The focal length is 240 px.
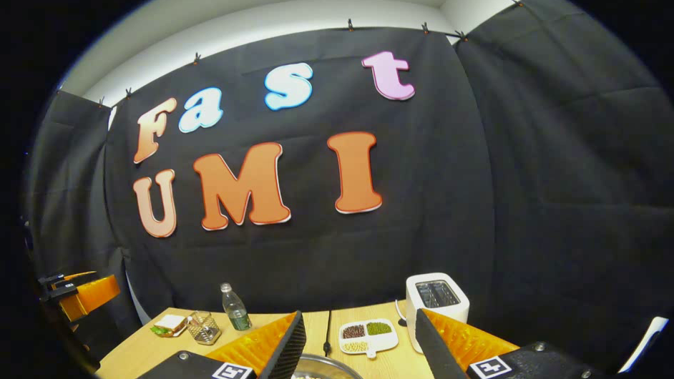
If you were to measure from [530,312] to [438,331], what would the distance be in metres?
0.920

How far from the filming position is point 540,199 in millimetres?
587

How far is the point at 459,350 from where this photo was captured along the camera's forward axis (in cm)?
7.0

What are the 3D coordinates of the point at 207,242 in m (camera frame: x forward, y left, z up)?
(0.777, 0.517, -0.217)

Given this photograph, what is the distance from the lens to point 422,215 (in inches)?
31.61

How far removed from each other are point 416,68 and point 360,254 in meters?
0.933

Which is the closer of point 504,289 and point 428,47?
point 504,289

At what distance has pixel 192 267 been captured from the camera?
76.9 cm

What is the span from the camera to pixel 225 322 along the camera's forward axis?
659mm

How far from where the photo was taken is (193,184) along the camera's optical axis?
0.784 metres

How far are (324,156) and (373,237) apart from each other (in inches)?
14.59

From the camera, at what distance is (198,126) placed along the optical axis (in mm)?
794

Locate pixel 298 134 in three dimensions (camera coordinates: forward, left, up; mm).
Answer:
(812, 144, 229)

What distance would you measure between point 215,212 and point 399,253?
0.719 metres

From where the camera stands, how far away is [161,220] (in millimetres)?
766

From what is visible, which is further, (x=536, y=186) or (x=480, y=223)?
(x=480, y=223)

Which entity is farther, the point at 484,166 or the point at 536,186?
the point at 484,166

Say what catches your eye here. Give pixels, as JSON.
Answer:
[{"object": "dark cord", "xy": [328, 330]}]
